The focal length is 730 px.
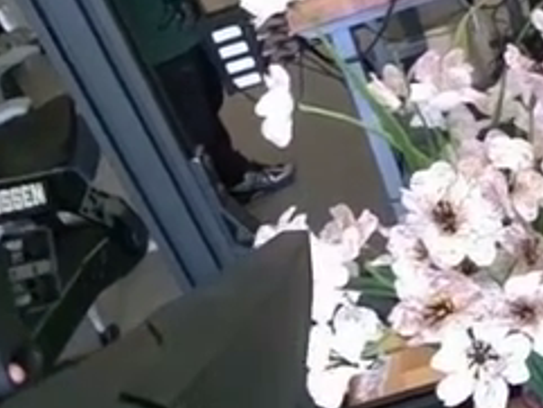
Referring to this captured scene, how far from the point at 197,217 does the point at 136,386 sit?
0.368 metres

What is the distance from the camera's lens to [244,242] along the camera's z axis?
0.441m

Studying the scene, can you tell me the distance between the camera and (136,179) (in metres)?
0.423

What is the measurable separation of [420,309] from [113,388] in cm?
18.2

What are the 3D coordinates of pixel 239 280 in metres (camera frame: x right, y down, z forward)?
(-0.003, 0.009, 0.088)

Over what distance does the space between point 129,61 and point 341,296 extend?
0.625 feet

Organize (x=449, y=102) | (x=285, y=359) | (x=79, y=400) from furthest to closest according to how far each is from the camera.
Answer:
(x=449, y=102), (x=285, y=359), (x=79, y=400)

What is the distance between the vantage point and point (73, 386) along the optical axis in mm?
68

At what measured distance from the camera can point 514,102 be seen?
10.71 inches

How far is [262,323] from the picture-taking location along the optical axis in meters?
0.082

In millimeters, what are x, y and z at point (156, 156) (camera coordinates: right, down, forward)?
(-60, -27, 414)

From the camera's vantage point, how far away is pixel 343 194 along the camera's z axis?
233.5cm

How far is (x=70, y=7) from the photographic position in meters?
0.374

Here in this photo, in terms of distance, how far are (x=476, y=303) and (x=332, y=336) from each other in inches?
2.17

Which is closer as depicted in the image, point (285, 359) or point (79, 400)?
point (79, 400)

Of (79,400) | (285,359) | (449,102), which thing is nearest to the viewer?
(79,400)

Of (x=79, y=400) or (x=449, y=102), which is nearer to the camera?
(x=79, y=400)

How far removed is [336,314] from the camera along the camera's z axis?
260 mm

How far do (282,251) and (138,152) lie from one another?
12.80 inches

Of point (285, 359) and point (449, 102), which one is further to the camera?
point (449, 102)

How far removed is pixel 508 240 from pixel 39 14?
260 mm

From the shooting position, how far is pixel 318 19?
5.487 ft

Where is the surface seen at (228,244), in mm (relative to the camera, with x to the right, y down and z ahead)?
(-23, 23, 440)
